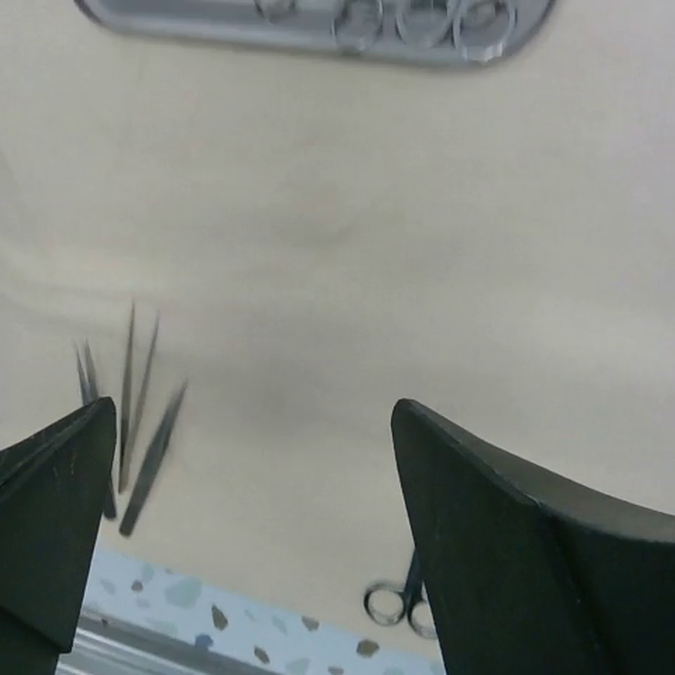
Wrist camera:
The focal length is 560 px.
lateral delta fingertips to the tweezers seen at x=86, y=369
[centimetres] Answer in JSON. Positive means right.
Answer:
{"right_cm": -11.1}
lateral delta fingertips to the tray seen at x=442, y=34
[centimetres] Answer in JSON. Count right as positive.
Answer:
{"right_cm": 8.8}
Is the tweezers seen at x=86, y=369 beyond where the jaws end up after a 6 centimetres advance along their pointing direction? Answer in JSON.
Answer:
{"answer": true}
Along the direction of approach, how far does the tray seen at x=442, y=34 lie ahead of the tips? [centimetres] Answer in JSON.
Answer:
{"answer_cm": 19.7}
